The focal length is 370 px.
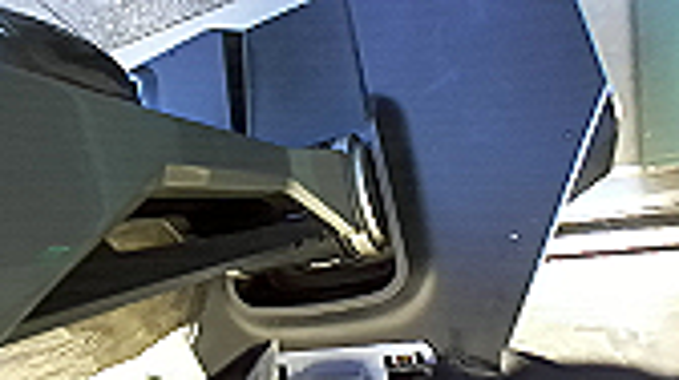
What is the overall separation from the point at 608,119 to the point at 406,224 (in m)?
0.214

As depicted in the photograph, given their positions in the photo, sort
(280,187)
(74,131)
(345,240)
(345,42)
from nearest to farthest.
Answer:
(74,131)
(280,187)
(345,240)
(345,42)

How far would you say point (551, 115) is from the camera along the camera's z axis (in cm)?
34.7

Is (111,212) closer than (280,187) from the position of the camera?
Yes

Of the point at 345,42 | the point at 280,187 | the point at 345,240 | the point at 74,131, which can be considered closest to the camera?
the point at 74,131

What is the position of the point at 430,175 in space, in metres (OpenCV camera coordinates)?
(0.092, -0.014, 0.367)

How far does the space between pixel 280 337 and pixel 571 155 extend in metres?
0.352

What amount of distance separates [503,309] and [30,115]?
0.361m

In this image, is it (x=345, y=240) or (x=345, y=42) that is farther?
(x=345, y=42)

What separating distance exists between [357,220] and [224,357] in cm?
27.5

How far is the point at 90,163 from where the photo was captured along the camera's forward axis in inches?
4.52

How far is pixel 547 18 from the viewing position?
35.6 centimetres

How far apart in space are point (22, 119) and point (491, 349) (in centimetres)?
37.0

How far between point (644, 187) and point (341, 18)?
531 mm

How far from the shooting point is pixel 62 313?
118 millimetres

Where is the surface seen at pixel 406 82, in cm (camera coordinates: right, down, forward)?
(7.3, -11.5, 39.3)

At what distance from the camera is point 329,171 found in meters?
0.288

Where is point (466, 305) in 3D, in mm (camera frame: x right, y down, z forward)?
(122, 110, 347)

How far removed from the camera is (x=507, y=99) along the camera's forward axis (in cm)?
36.0

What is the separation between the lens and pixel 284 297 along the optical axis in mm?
415

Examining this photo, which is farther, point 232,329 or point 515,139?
point 232,329

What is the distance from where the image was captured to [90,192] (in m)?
0.114

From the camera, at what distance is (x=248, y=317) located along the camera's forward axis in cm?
42.8
